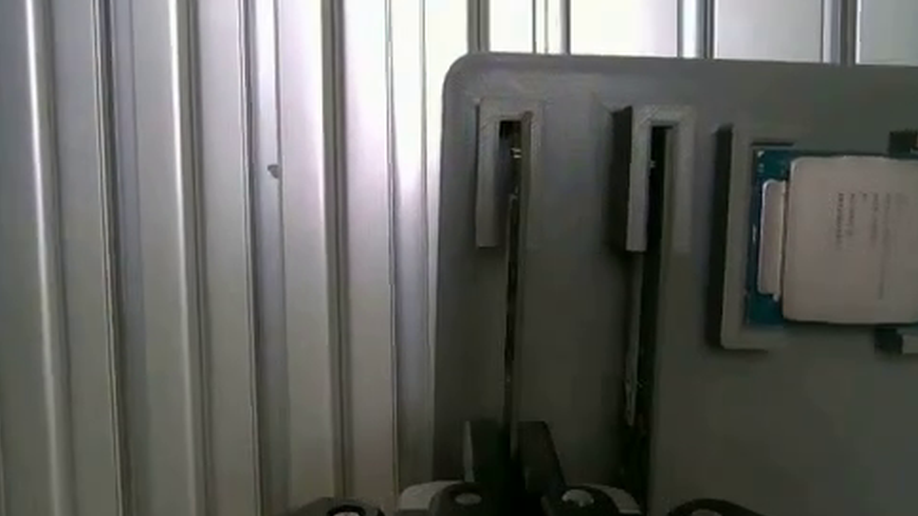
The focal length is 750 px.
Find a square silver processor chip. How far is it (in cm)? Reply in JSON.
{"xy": [860, 215], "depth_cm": 18.6}
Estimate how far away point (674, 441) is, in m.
0.20
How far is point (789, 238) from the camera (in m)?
0.19
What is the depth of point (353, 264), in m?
0.21
